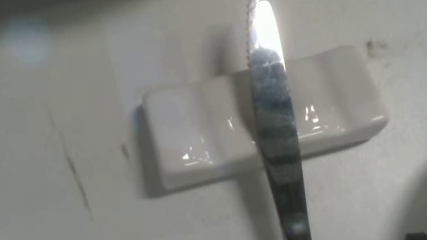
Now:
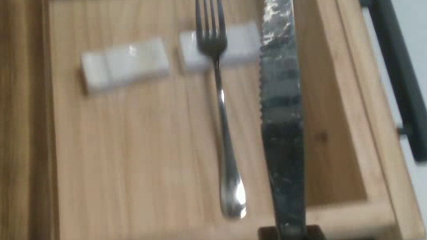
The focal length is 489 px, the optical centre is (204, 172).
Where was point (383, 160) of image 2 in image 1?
out of view
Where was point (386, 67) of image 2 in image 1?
out of view
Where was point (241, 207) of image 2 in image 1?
out of view
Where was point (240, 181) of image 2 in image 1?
out of view
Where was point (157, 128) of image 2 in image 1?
out of view
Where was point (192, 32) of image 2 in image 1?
out of view
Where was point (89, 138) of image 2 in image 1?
out of view
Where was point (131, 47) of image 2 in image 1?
out of view
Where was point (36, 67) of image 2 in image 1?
out of view
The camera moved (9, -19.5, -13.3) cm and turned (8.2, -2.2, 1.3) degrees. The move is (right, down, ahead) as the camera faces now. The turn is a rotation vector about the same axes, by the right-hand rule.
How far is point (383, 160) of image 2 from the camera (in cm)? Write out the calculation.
Same point in image 1: out of view, so can't triangulate
Estimated depth ≈ 33.0 cm
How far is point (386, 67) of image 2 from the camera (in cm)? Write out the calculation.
Same point in image 1: out of view, so can't triangulate
Estimated depth ≈ 42.3 cm
